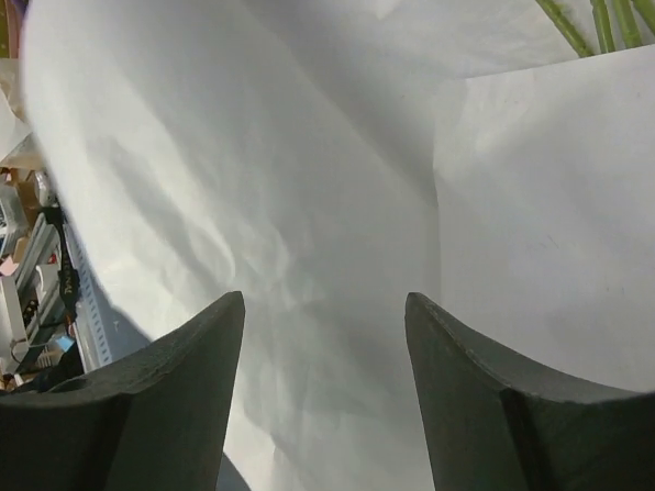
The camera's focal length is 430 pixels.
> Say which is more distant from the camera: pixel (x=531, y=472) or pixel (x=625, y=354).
Pixel (x=625, y=354)
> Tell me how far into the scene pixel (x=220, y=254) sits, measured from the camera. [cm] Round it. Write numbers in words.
Eighteen centimetres
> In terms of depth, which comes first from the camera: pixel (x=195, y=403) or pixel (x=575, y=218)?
Pixel (x=195, y=403)
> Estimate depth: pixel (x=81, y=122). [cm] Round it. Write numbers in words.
Twenty centimetres
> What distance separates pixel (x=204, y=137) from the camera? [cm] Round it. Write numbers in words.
Nineteen centimetres
